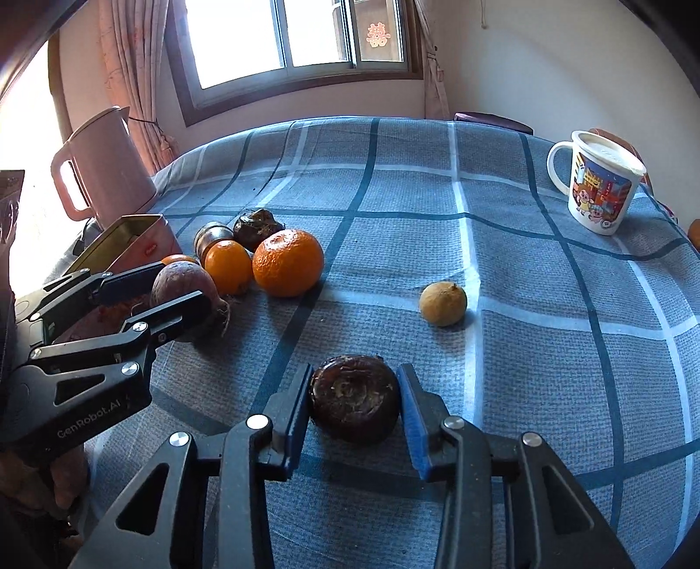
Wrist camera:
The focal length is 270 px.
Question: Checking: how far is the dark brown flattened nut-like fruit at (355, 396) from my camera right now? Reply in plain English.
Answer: The distance from the camera to the dark brown flattened nut-like fruit at (355, 396) is 9.8 centimeters.

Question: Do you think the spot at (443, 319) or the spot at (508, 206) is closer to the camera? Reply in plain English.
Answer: Of the spot at (443, 319) and the spot at (508, 206), nearest the camera position is the spot at (443, 319).

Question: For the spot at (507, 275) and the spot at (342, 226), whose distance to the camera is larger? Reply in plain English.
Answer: In terms of distance to the camera, between the spot at (507, 275) and the spot at (342, 226) the larger belongs to the spot at (342, 226).

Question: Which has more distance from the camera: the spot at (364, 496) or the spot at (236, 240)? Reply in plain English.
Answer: Between the spot at (236, 240) and the spot at (364, 496), the object deeper in the scene is the spot at (236, 240).

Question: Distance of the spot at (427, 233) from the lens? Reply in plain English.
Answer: The distance from the camera to the spot at (427, 233) is 21.1 centimeters.

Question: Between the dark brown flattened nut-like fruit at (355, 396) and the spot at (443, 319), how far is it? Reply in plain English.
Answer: A straight line from the spot at (443, 319) to the dark brown flattened nut-like fruit at (355, 396) would be 7.0 centimeters long.

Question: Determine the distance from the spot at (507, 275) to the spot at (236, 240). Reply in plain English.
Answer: As the crow flies, the spot at (507, 275) to the spot at (236, 240) is 20.5 centimeters.

